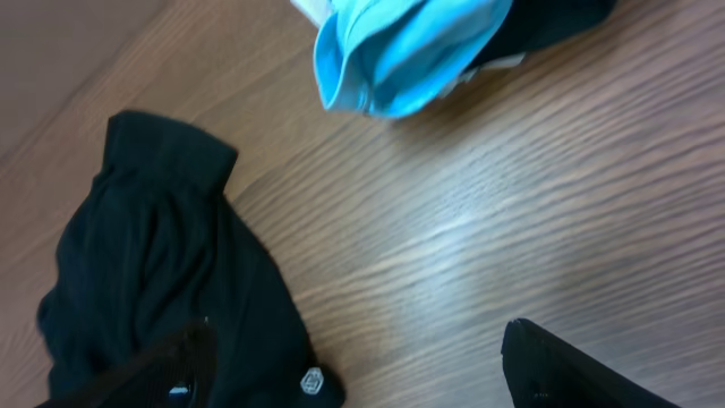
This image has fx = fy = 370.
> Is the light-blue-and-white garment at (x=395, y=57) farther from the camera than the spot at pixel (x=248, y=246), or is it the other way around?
The spot at pixel (x=248, y=246)
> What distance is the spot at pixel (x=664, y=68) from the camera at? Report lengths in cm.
24.2 cm
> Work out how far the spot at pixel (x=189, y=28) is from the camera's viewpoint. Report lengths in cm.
41.3 cm
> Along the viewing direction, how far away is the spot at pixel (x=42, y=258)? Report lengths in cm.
49.5 cm
